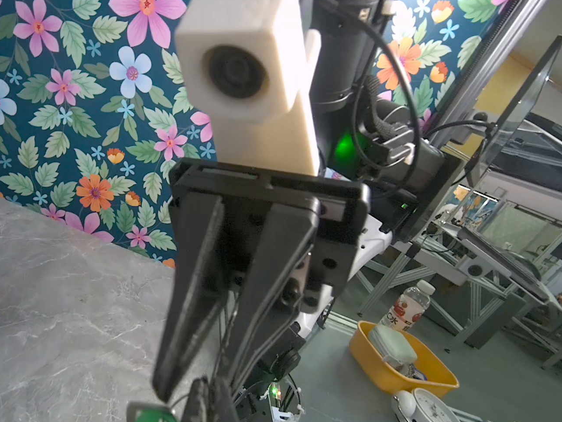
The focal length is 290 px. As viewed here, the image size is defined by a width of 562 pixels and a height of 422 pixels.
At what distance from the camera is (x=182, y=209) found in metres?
0.133

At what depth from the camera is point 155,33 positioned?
556 millimetres

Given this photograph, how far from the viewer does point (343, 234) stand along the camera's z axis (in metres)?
0.151

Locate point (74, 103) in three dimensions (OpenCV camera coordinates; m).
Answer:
(-0.439, -0.218, 0.554)

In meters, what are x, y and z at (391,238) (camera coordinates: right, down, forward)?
(0.157, 0.041, 0.490)

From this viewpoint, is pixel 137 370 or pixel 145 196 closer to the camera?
pixel 137 370

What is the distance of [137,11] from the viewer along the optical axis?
0.535 meters

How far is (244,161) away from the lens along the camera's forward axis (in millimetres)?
150

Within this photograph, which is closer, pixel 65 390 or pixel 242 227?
pixel 242 227

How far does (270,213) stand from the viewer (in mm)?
131

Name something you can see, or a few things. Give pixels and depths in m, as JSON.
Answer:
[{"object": "alarm clock", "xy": [428, 420], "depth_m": 0.636}, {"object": "bottle", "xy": [408, 307], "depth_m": 0.928}, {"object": "yellow tray", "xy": [399, 362], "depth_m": 0.719}]

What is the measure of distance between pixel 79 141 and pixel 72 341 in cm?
41.8

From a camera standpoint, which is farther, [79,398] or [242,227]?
[79,398]

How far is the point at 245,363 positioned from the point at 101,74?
0.648m

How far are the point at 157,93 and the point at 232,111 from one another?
586mm

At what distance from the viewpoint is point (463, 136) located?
724mm

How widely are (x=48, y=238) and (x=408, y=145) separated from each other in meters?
0.619

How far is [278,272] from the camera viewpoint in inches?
4.62
